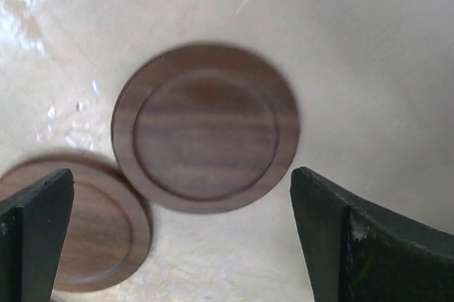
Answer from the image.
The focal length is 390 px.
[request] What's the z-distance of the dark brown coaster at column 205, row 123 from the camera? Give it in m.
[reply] 0.187 meters
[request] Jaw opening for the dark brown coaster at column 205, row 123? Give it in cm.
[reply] 9.0 centimeters
